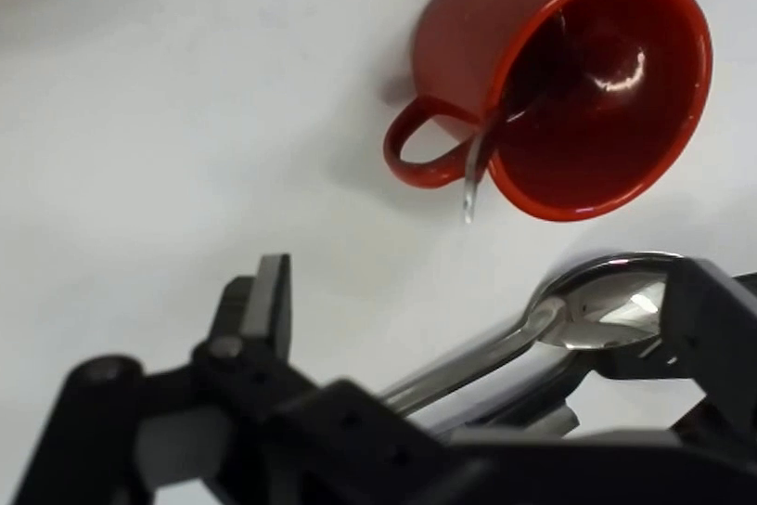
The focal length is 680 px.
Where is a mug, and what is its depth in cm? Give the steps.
Pixel: (562, 55)
Edges: (412, 47), (697, 120)
Span in the image = sqrt((697 - 412)^2 + (120 - 47)^2) = 294 px
Actual span: about 11.3 cm
Distance from the camera = focal length * actual span / span in the image = 680 * 11.3 / 294 = 26.1 cm
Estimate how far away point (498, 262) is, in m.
0.361
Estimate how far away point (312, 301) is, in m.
0.339
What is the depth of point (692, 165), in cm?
37.0
